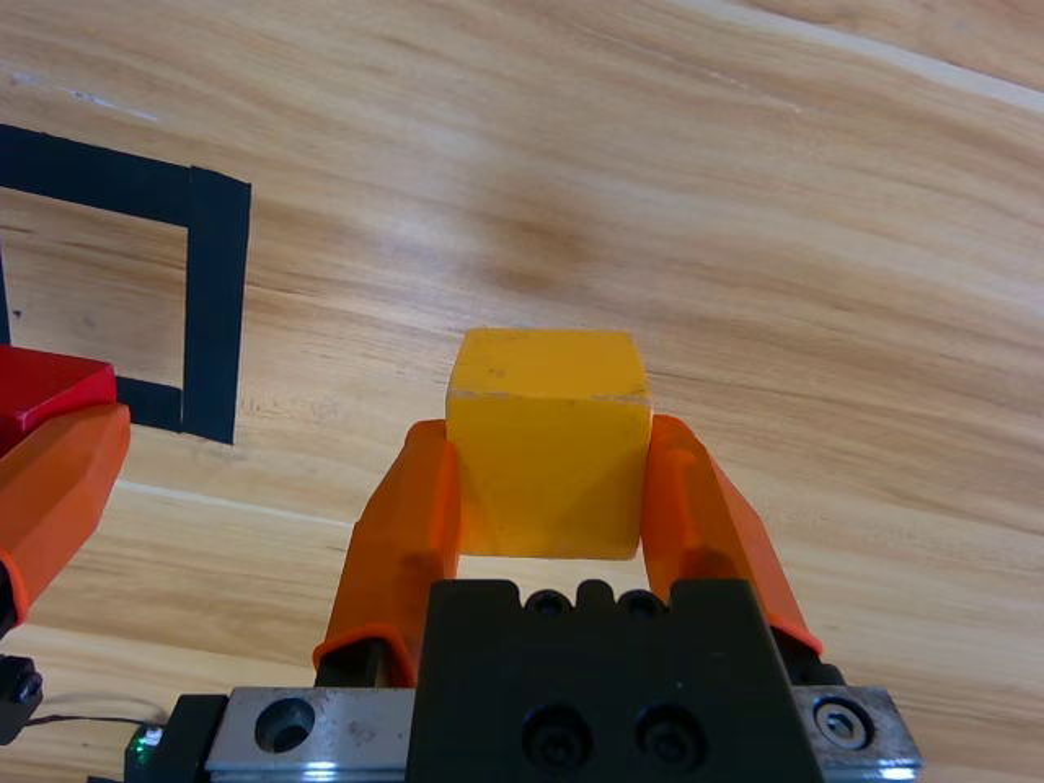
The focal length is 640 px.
If the arm adds an item to the right end of the row formed by the black tape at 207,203 and the yellow cube at 548,415, which one does it go next to, the black tape or the yellow cube at 548,415?
The yellow cube

Trimming a strip off just one side edge, which side, left or right, would you crop to cut out the black tape but keep the yellow cube at 548,415?
Left

Would a camera move just long enough to touch the yellow cube at 548,415 be too short to touch the black tape?
Yes

If a horizontal line swept up the image from its bottom edge, which would it touch first, the yellow cube at 548,415 or the black tape?
The yellow cube

Someone says the black tape is farther from the camera than the yellow cube at 548,415. Are they right?
Yes

